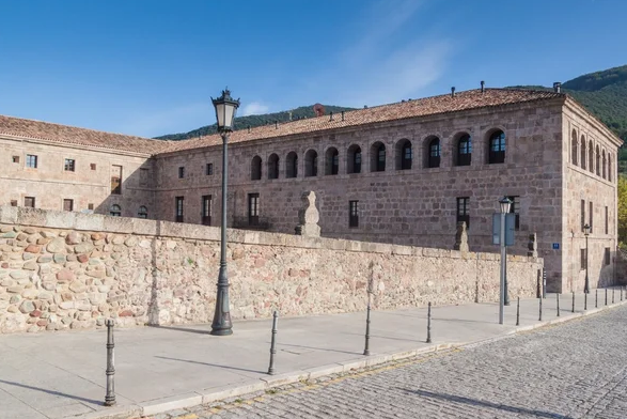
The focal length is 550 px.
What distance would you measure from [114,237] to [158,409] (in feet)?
16.1

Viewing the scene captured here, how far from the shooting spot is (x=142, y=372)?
6291 millimetres

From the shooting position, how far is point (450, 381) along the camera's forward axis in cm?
700

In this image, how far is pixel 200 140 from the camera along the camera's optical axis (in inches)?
1679

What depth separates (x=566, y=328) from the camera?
13.4 metres

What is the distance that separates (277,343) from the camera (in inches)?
339

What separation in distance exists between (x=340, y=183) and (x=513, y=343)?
883 inches

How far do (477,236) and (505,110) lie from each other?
6.28 m

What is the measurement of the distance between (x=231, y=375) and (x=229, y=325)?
115 inches

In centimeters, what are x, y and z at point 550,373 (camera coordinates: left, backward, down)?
(-337, -777, 233)

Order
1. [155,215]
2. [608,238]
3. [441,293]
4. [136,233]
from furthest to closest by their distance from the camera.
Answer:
[155,215] → [608,238] → [441,293] → [136,233]

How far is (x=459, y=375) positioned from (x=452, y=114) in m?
22.4

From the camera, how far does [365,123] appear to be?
30997 mm

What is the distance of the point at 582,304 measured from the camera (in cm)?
2035

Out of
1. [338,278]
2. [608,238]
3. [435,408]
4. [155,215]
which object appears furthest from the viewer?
[155,215]

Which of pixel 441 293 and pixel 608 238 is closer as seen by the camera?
pixel 441 293

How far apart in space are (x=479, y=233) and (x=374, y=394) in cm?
2243

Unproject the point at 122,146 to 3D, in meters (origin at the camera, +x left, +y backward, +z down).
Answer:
(14.89, -42.57, -4.87)

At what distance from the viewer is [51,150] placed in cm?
3786

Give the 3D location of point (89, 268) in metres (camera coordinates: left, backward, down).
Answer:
(3.72, -9.06, 0.98)

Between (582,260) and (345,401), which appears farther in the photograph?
(582,260)

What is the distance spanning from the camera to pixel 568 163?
25.9 meters

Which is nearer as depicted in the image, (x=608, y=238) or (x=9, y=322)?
(x=9, y=322)
